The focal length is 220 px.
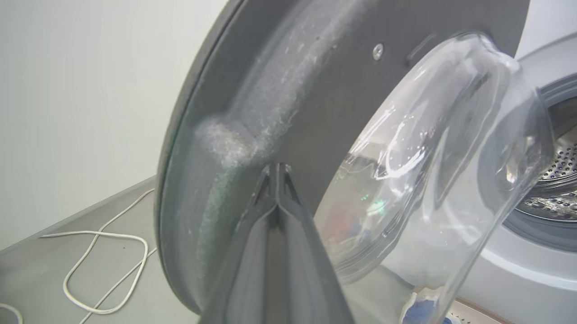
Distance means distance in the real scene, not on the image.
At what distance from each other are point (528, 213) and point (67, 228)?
1.257m

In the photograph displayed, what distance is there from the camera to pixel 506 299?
464 millimetres

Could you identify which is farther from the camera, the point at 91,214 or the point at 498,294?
the point at 91,214

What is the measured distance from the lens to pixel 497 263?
0.451 meters

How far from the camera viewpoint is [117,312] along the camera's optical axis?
525mm

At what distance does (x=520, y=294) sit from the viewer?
1.449 ft

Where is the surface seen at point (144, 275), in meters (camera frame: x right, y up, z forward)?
(-0.400, -0.336, 0.610)

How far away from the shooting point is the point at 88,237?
68.9 cm

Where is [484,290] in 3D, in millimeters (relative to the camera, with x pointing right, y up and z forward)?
(460, -313, 487)

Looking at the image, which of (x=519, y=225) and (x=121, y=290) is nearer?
(x=519, y=225)

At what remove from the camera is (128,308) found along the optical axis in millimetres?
534

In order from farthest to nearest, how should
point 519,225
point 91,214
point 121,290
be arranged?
point 91,214 > point 121,290 > point 519,225

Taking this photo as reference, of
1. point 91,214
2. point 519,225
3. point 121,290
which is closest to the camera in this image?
point 519,225

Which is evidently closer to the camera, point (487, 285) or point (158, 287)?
point (487, 285)

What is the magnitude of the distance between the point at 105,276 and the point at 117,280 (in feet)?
0.129

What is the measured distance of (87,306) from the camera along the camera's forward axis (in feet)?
1.718

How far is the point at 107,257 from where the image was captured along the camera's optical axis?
2.109ft

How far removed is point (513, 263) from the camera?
1.453ft

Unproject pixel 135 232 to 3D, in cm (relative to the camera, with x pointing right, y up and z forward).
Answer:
(-50.5, -25.2, 72.2)

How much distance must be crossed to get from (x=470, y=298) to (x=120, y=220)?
1067 millimetres

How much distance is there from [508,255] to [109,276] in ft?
3.241

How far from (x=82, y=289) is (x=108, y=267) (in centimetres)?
7.5

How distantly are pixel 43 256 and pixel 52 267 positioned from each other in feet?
0.210
